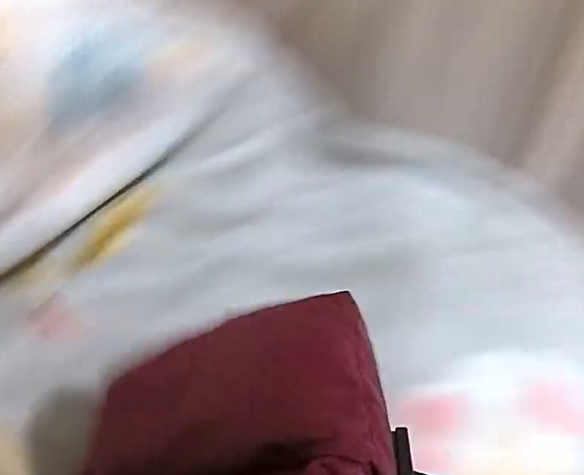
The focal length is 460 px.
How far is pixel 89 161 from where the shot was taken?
27.4 cm

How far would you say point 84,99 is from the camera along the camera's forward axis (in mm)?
270

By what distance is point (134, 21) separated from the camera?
31.0cm

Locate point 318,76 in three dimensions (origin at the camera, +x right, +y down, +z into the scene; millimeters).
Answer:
(20, -158, 431)

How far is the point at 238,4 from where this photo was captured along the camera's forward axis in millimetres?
417

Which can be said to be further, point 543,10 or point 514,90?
point 514,90

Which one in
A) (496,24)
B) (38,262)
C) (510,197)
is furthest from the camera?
(510,197)

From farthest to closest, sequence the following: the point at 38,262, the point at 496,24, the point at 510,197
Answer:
the point at 510,197 → the point at 496,24 → the point at 38,262

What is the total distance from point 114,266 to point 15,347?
85 millimetres

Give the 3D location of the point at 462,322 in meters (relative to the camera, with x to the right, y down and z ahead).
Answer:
(0.130, 0.063, 0.329)

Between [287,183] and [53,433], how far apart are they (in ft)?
0.845

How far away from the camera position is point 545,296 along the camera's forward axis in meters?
0.348

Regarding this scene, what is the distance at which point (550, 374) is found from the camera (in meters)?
0.326

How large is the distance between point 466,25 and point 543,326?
266 mm

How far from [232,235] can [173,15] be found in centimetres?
19.8

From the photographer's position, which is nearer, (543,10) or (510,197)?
(543,10)

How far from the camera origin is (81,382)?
0.237m

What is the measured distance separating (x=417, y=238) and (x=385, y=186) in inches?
2.39

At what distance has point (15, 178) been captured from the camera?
23.7cm

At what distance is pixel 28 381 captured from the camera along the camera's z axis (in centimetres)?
22.3

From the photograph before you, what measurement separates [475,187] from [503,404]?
0.632 ft

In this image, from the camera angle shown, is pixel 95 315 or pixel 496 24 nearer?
pixel 95 315

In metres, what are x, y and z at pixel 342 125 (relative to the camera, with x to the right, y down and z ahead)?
(0.045, -0.109, 0.435)
